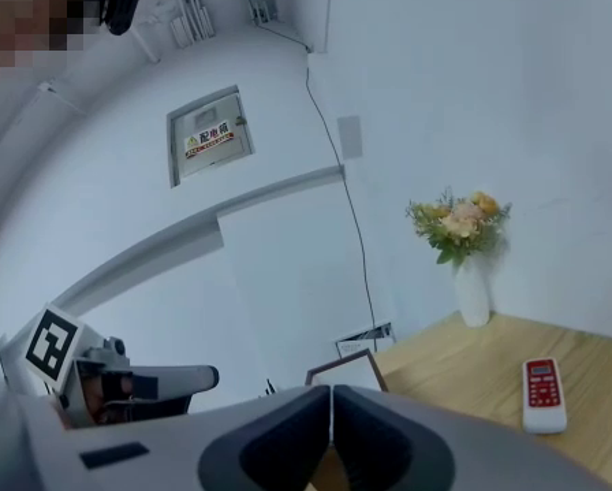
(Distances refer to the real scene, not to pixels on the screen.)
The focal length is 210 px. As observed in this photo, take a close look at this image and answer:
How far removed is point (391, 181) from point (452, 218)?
0.433 m

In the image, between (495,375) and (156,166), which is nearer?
(495,375)

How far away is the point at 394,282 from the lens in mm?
893

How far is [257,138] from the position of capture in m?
1.010

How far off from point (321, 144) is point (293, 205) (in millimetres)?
335

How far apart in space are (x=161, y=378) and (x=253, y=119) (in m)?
1.201

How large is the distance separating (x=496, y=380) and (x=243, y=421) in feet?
1.230

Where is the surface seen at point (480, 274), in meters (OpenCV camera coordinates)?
(0.390, 0.050, 0.369)

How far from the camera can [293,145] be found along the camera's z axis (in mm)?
991

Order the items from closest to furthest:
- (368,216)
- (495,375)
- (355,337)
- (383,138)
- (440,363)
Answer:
(495,375), (440,363), (383,138), (355,337), (368,216)

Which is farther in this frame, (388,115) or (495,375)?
(388,115)

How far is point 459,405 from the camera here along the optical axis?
19.4 cm

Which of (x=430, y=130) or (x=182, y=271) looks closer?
(x=430, y=130)

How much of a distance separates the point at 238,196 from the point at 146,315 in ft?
2.815

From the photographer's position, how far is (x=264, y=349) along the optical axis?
2.872 feet

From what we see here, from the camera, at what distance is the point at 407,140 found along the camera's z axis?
1.912ft

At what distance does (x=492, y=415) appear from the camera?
14.7 cm

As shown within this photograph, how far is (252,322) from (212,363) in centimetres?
37.0

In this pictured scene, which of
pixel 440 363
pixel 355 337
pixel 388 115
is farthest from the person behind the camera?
pixel 355 337

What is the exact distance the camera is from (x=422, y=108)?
466 millimetres

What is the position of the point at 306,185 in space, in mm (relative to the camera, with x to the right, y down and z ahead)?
(1, -293, 1008)

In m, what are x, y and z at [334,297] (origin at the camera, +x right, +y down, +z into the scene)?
(0.127, 0.236, 0.915)

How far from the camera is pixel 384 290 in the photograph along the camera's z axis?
91.4 centimetres
